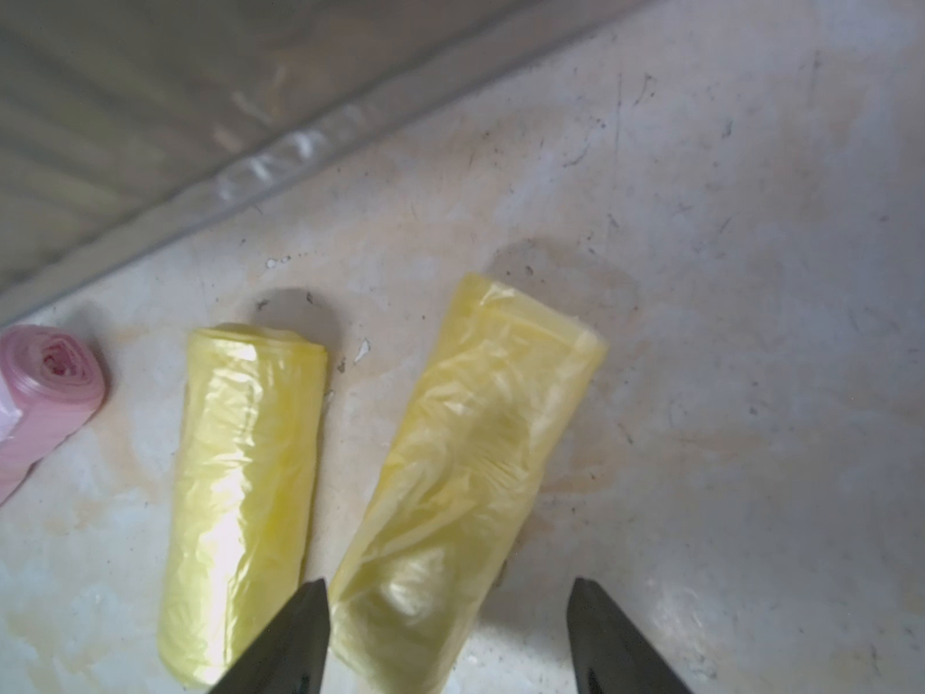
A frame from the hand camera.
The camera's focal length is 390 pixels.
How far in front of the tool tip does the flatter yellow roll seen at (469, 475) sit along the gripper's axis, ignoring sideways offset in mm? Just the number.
9

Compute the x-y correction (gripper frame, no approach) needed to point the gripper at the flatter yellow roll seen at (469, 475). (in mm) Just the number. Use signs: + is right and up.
[3, 26]

